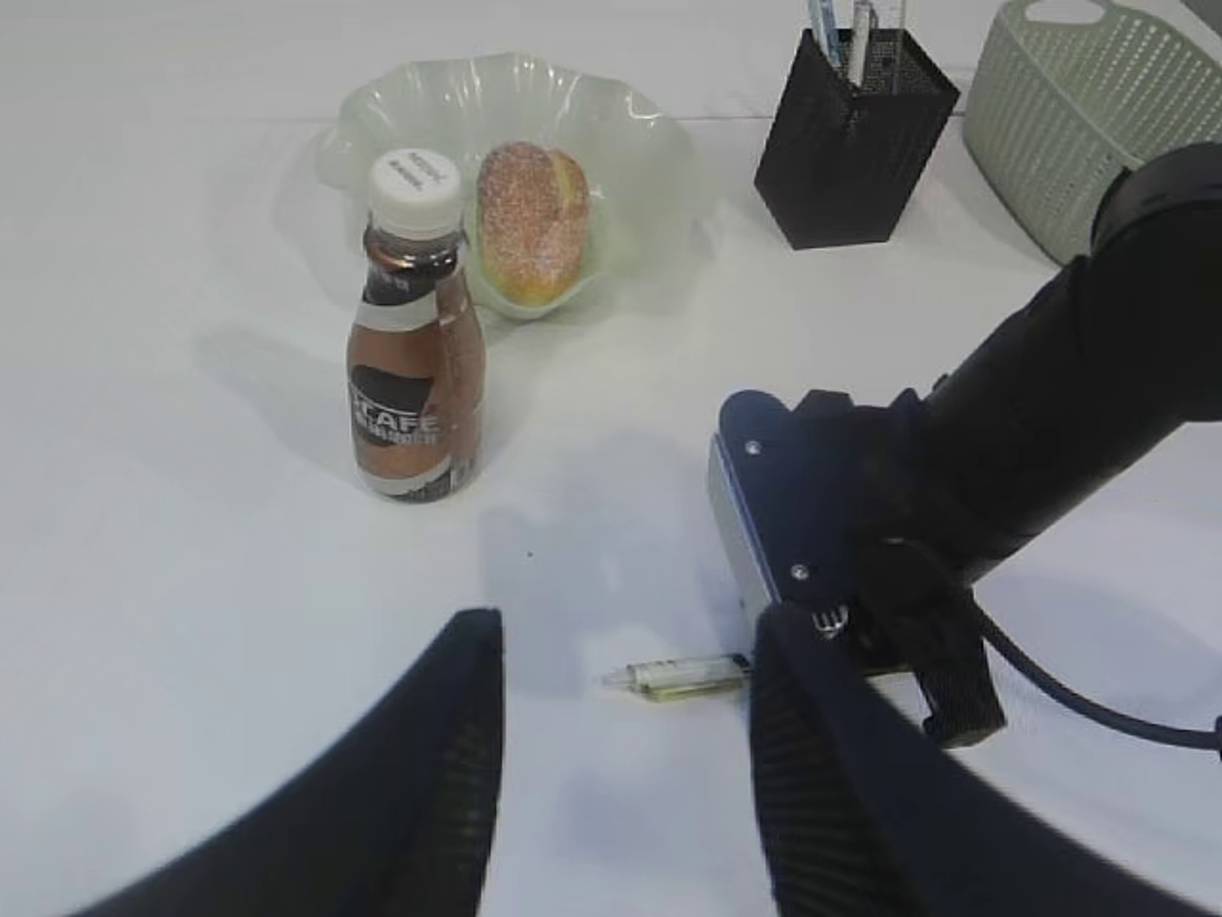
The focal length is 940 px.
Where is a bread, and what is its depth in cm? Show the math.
Position in the image: (531, 218)
Endpoints: (531, 144), (531, 300)
Size in pixels = 300 - 144 = 156 px
True size ≈ 8.9 cm
Depth = focal length × true size / size in pixels = 940 × 8.9 / 156 = 53.6 cm
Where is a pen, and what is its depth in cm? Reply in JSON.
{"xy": [678, 673], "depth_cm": 40.1}
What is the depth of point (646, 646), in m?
0.408
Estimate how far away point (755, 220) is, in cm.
61.4
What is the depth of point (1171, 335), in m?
0.237
